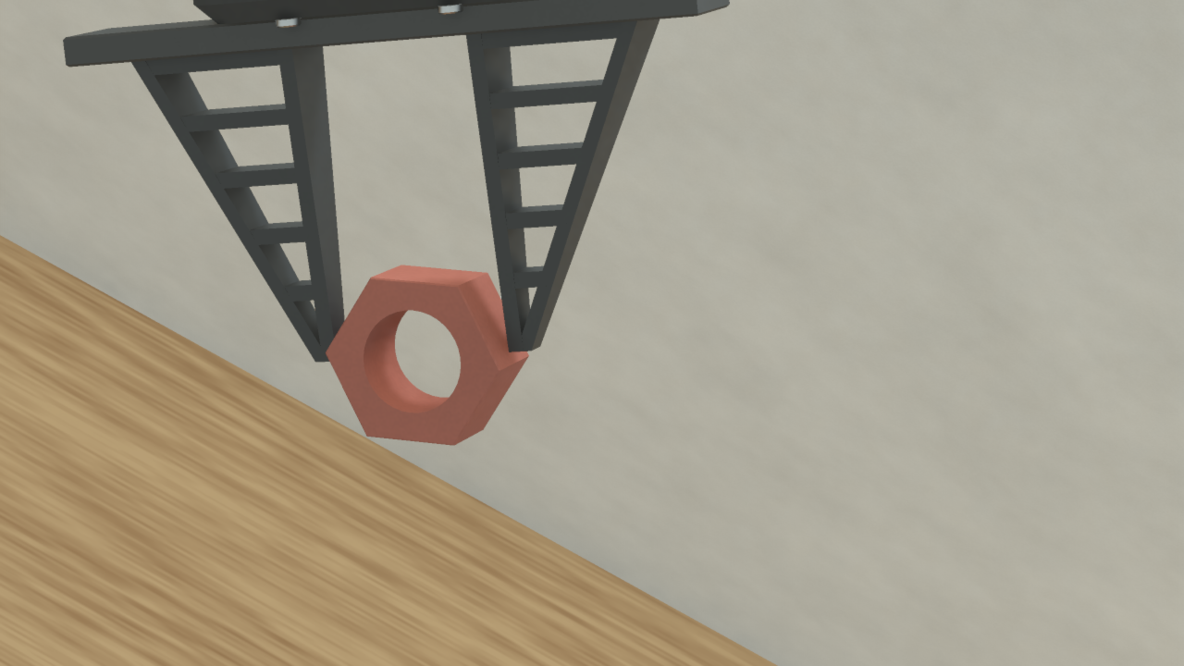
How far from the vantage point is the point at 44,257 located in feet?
6.55

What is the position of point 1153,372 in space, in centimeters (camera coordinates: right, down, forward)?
(20.8, 1.5, 144.4)

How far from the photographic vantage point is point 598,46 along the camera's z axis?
4.802 ft

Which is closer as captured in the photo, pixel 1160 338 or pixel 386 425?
pixel 386 425

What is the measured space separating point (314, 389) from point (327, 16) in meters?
1.19

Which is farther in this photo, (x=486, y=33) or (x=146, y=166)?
(x=146, y=166)

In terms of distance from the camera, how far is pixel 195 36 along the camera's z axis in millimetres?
769

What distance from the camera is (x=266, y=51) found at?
76.8cm

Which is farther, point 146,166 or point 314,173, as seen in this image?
point 146,166

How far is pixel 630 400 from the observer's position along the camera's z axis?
1.74 m

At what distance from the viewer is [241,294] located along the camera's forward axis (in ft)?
6.20

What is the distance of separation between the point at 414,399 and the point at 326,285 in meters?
0.03

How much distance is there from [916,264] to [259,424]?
22.66 inches

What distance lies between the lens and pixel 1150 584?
1603 millimetres

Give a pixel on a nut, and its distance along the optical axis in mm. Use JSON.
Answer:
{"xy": [381, 373], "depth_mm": 779}

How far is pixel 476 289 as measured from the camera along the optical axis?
770 millimetres

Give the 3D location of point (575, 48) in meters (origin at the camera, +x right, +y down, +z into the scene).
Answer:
(-0.006, -0.108, 1.475)

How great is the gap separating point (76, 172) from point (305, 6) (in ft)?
3.70
